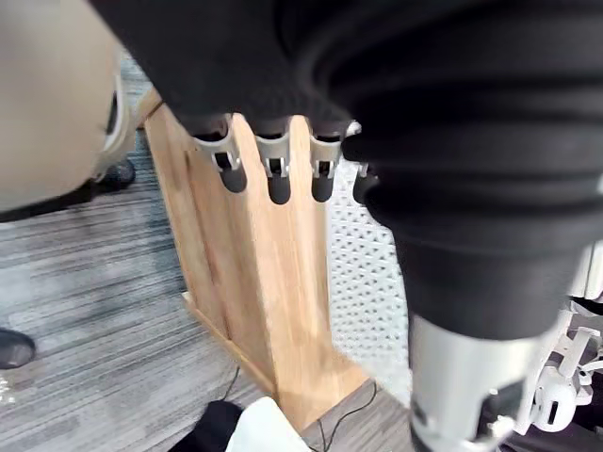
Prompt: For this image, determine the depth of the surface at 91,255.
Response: approx. 55.9 cm

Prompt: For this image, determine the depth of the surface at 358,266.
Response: approx. 29.7 cm

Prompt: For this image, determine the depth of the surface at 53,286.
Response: approx. 53.1 cm

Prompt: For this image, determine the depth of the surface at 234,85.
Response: approx. 7.6 cm

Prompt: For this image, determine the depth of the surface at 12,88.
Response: approx. 14.3 cm

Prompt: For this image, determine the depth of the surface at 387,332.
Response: approx. 28.7 cm

